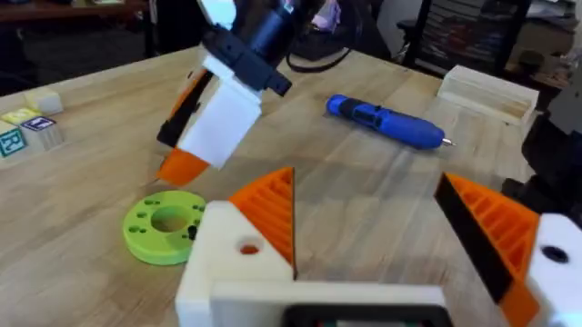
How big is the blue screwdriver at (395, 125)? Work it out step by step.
True span ≈ 23.1 cm
Opposite edges: (326, 102), (453, 145)
Span in the image = √((453 − 326)² + (145 − 102)²) = 134 px
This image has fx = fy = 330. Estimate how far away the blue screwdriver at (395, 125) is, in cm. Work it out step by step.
Distance = focal length × true span ÷ span in the image = 330 × 23.1 ÷ 134 = 56.9 cm
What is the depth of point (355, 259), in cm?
35.0
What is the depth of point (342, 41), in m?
0.871
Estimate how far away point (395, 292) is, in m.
0.086
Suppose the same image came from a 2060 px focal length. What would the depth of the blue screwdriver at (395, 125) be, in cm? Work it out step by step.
Distance = focal length × true span ÷ span in the image = 2060 × 23.1 ÷ 134 = 355.1 cm
